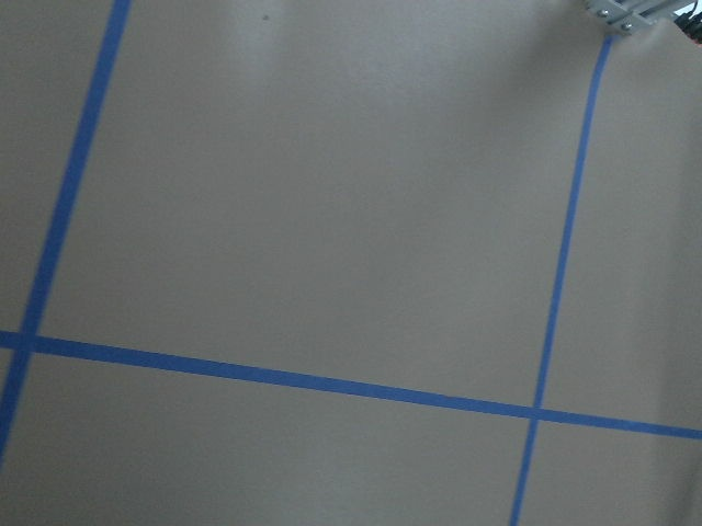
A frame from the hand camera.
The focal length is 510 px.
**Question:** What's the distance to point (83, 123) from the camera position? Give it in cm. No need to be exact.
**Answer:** approximately 31 cm

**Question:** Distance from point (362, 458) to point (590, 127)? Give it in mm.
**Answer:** approximately 361 mm

